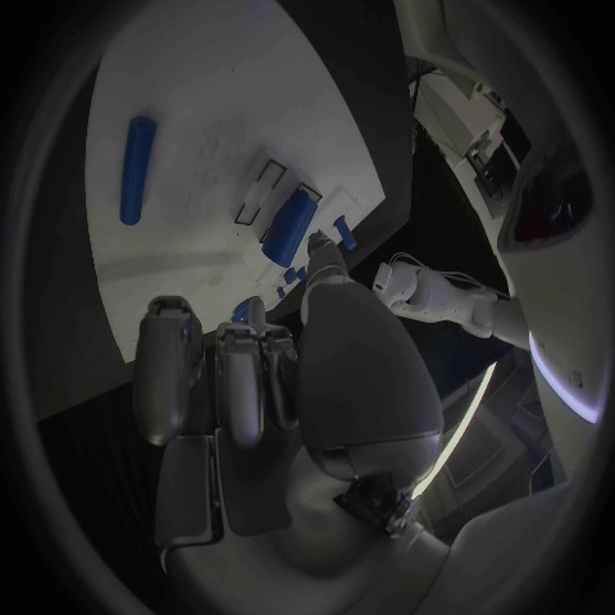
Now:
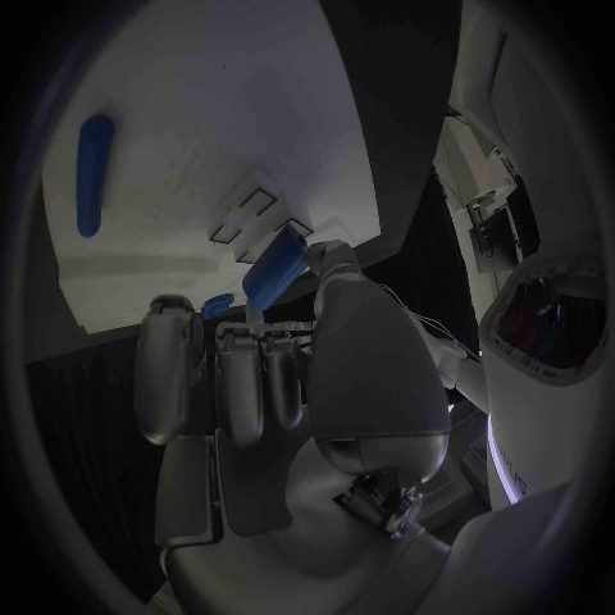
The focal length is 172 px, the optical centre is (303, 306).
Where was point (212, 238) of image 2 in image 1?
[236, 221]
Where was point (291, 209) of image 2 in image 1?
[299, 177]
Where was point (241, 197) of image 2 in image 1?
[257, 174]
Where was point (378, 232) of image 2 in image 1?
[383, 196]
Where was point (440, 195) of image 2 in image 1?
[437, 155]
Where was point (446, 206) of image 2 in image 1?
[446, 164]
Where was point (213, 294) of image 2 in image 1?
[241, 295]
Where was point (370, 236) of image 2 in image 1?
[377, 202]
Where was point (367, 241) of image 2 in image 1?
[375, 209]
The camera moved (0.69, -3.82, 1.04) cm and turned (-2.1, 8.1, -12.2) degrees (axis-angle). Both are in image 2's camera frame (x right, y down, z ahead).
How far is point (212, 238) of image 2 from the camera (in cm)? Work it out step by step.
In image 1: (236, 221)
Lens distortion: too large to triangulate
Depth by eye ≈ 11.6 cm
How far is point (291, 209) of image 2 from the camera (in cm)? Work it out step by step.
In image 1: (299, 177)
Lens distortion: too large to triangulate
Depth by eye ≈ 12.0 cm
